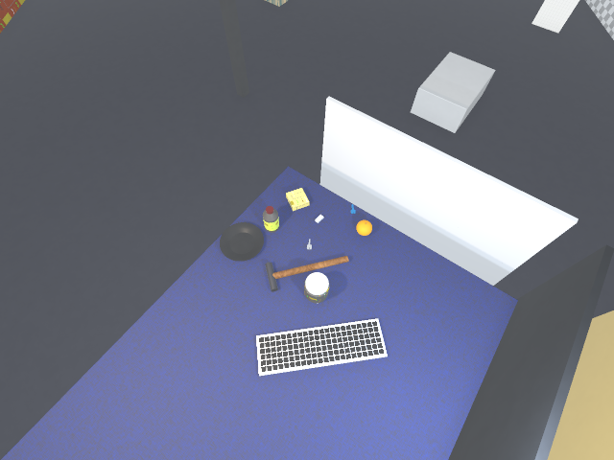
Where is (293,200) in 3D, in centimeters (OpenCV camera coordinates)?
(-5.8, -12.3, 147.1)

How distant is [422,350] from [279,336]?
49.4 cm

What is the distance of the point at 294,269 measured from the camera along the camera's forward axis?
4.331 feet

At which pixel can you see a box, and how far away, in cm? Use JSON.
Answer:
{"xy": [297, 199], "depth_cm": 147.4}

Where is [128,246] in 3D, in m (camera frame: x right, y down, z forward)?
(-1.073, 0.101, 2.100)

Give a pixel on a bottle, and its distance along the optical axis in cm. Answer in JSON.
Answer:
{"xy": [271, 219], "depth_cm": 134.8}

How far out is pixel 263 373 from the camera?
1.149m

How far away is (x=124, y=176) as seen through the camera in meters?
2.360

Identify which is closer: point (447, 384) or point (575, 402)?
point (447, 384)

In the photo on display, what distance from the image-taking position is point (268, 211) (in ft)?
4.352

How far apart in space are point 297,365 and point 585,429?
0.973 m

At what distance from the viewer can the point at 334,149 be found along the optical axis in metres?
1.812

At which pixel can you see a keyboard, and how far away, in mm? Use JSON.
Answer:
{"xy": [319, 347], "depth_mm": 1189}

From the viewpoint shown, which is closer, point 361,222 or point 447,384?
point 447,384

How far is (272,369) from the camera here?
3.789 ft

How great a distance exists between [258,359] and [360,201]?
3.726ft

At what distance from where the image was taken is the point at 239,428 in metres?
1.081

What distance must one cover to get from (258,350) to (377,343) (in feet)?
1.334

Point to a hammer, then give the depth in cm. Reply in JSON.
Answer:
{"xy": [299, 269], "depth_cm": 132.1}

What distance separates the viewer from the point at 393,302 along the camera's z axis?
128.8cm

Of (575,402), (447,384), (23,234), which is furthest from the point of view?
(23,234)
